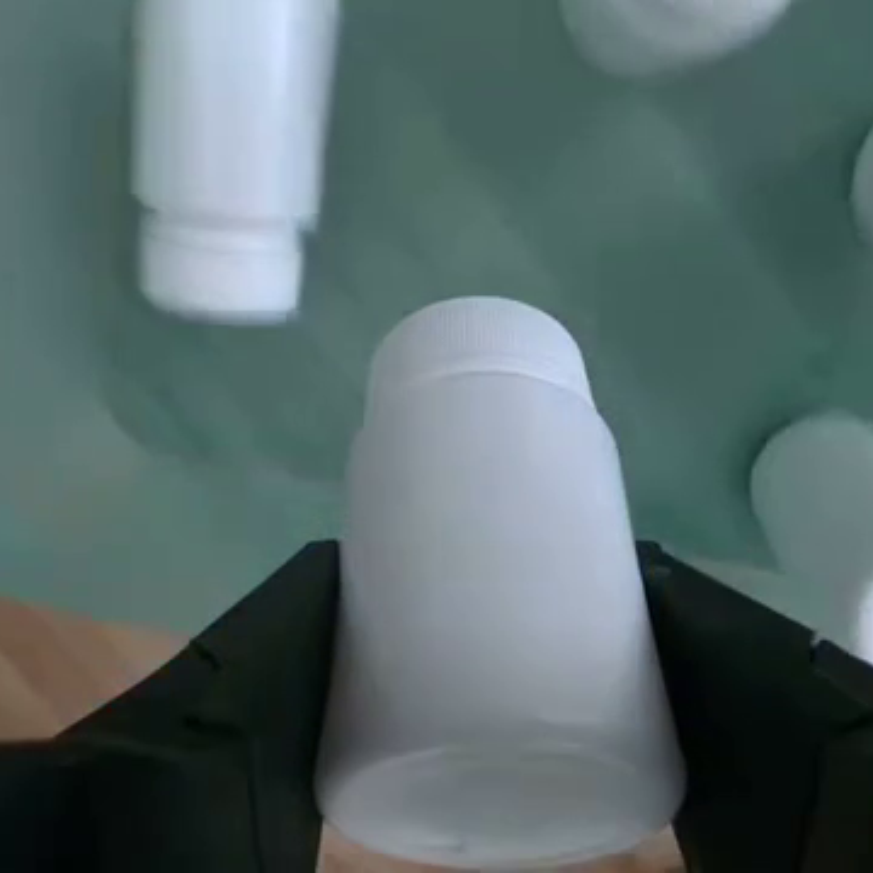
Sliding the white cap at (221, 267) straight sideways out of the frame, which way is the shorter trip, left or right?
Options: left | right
left
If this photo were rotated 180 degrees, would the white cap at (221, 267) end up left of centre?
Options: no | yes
no
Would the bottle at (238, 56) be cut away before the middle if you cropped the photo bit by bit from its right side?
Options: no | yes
no
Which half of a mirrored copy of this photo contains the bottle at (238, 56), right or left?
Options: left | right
right
